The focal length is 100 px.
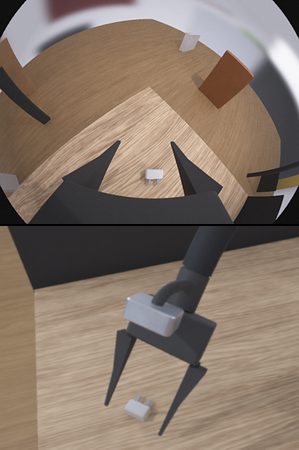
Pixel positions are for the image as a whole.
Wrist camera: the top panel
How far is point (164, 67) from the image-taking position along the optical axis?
1.83m

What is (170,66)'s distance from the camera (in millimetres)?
1880

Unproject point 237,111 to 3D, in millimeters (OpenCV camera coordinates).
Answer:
(1936, -15, 1698)

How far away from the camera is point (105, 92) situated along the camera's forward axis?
1365 millimetres

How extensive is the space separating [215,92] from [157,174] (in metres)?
1.71

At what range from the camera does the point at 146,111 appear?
1.065ft

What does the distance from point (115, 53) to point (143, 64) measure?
28.06 inches

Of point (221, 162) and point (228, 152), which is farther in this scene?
point (228, 152)

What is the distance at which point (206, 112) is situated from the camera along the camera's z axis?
4.905 ft

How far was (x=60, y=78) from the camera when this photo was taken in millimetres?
1348

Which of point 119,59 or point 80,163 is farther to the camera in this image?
point 119,59

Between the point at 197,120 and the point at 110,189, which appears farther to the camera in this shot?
the point at 197,120

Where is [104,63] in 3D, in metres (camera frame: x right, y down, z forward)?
(-0.838, -0.907, 1.652)

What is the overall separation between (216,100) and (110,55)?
7.135ft

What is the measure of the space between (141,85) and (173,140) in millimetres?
1321

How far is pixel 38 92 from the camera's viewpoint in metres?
1.14

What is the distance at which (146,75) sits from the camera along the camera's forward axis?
1.64 metres

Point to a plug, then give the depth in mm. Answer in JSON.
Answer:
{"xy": [153, 175], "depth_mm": 224}
